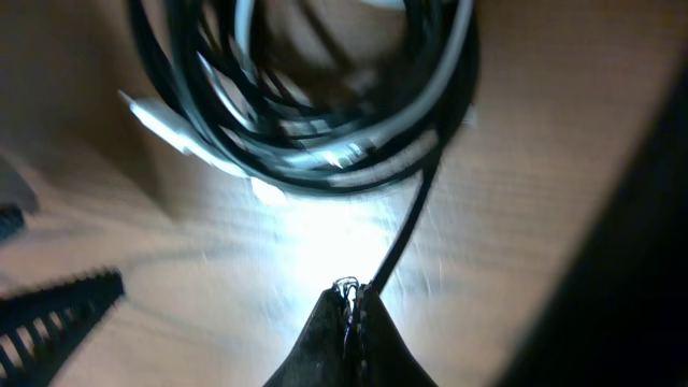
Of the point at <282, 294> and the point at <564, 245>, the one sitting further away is the point at <282, 294>.
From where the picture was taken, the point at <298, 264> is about 18.0 cm away.
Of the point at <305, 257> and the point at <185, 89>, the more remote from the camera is the point at <305, 257>.
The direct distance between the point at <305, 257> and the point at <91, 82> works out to 12.5 cm.
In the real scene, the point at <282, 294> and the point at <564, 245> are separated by 14.0 cm, point to point.
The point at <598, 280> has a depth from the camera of 15.8 cm.
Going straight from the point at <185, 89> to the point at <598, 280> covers 19.8 cm.
